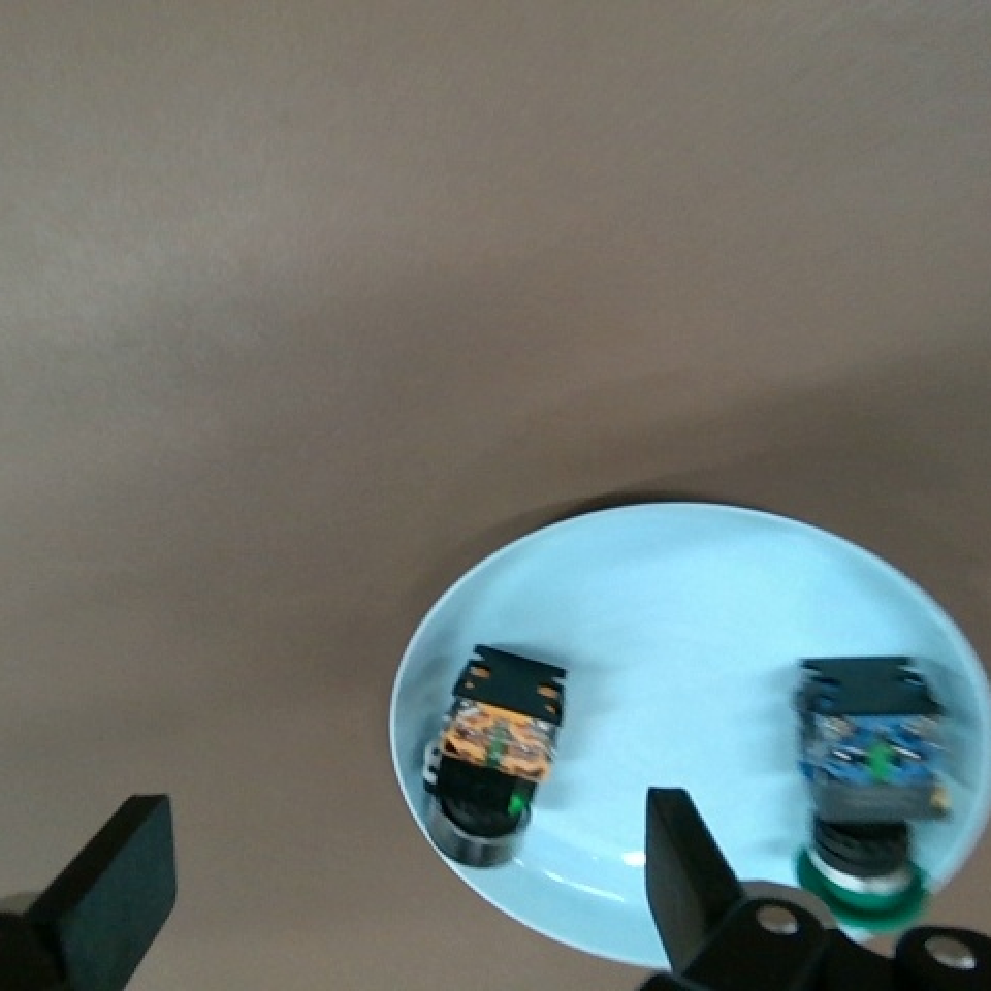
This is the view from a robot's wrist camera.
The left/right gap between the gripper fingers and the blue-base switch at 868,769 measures 12.5 cm right.
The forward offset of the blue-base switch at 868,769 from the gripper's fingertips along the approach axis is 6.0 cm.
